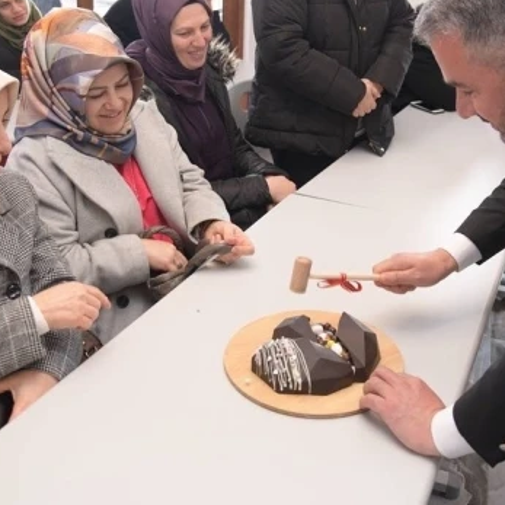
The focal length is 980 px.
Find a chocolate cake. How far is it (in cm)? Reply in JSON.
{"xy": [316, 355], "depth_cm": 158.2}
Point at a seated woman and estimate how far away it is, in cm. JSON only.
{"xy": [108, 166], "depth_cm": 208.0}
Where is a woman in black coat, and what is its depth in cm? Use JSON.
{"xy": [328, 24], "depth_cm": 266.7}
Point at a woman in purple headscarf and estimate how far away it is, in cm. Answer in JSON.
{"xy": [201, 93], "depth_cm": 253.5}
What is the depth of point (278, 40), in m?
2.588
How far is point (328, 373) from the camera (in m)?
1.563
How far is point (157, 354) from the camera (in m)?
1.653
